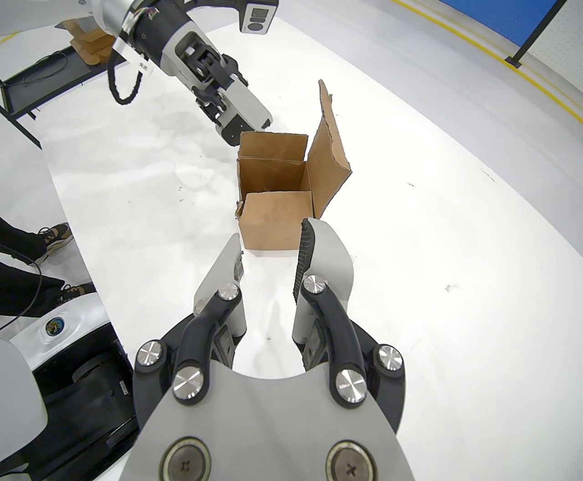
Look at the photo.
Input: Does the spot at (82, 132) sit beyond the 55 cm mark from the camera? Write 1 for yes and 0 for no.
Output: 0
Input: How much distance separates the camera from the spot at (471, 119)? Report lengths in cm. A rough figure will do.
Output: Around 130 cm.
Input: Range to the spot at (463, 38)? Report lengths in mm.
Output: Close to 1659 mm.
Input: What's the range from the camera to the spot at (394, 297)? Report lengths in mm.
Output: 278 mm from the camera.
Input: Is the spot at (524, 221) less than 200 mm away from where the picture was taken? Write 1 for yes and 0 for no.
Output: 0
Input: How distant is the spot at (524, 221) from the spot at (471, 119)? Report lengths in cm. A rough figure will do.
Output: Looks like 145 cm.
